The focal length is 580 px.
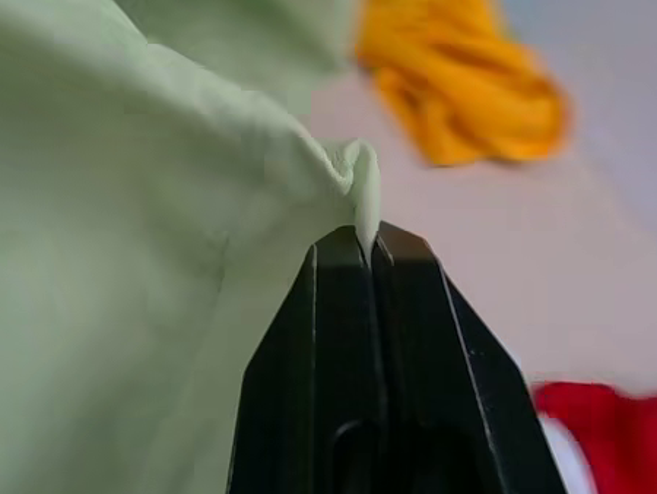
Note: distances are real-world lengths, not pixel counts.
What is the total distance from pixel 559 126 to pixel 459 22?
4.87 inches

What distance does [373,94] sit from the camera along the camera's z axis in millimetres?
380

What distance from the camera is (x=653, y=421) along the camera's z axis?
291 millimetres

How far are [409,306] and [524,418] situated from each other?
1.8cm

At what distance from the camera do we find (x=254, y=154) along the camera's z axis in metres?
0.099

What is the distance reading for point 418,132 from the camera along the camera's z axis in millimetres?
373

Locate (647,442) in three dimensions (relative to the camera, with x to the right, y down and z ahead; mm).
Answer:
(153, 94, 282)

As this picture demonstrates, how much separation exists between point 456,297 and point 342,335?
16 mm

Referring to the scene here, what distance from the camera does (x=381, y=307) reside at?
0.243ft

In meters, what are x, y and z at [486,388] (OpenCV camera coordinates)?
(0.017, 0.015, 0.063)

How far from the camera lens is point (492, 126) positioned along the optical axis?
1.285 feet

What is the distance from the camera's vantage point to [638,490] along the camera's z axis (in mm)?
265

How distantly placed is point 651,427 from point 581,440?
4.9 centimetres

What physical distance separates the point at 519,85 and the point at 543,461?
398mm

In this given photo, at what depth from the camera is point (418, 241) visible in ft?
0.278

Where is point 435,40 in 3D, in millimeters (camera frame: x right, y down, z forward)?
(71, -136, 371)

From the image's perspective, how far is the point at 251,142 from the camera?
0.320 feet
